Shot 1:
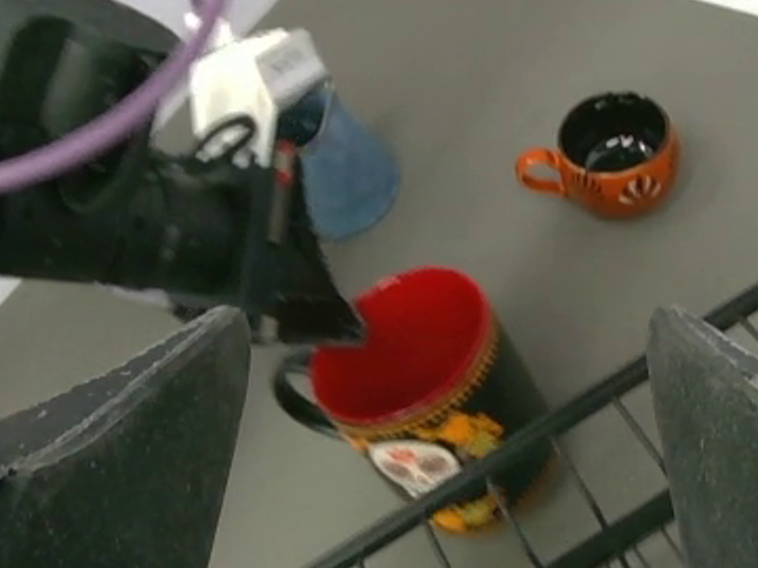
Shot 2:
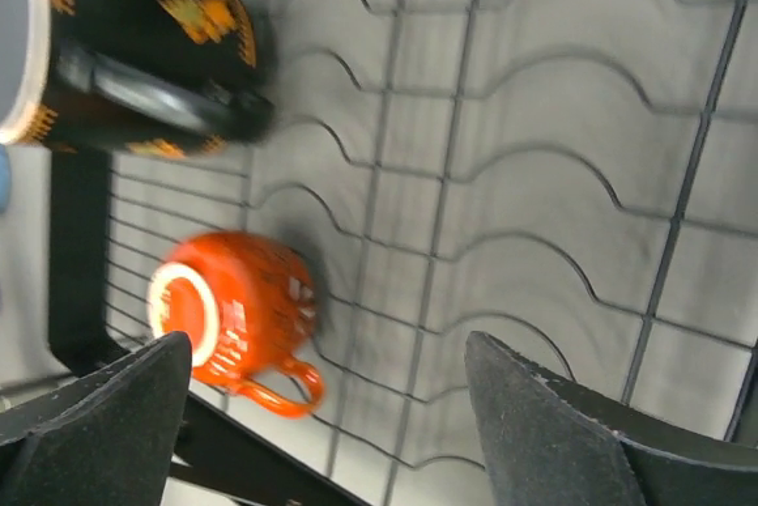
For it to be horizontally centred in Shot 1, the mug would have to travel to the left.
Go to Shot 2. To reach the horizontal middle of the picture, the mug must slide right.
